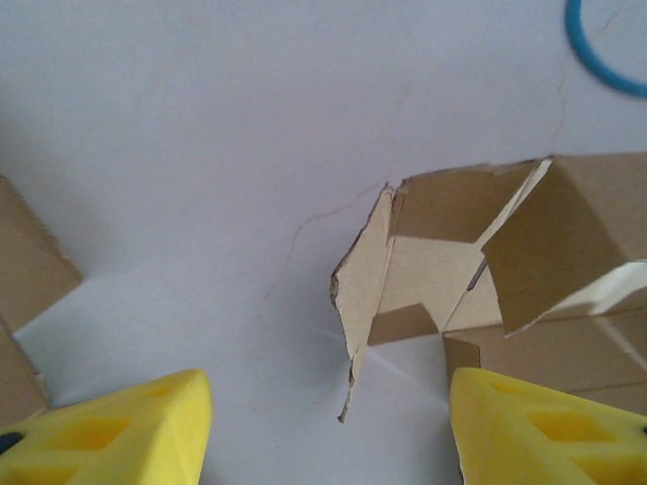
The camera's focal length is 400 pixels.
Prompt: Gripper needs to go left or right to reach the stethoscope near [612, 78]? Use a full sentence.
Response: Horizontally, the stethoscope near [612, 78] is offset from the gripper to the right.

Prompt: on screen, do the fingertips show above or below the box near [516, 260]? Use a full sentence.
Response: In the picture, the fingertips are below the box near [516, 260].

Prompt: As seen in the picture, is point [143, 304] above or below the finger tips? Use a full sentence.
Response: In the picture, point [143, 304] is above the finger tips.

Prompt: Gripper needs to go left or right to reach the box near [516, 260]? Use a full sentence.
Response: Horizontally, the box near [516, 260] is offset from the gripper to the right.

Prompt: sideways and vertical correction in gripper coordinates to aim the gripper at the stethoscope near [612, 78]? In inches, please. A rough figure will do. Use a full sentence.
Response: The alignment correction needed for the stethoscope near [612, 78] in the gripper's own frame is 8 in to the right and 2 in up.

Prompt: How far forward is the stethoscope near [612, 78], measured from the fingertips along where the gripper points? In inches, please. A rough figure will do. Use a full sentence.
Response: Depth-wise, along the approach, the stethoscope near [612, 78] lies in front of the fingers by 10 in.

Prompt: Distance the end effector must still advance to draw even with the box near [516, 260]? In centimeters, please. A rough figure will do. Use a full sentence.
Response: The forward offset of the box near [516, 260] from the gripper's fingertips along the approach axis is 6 cm.

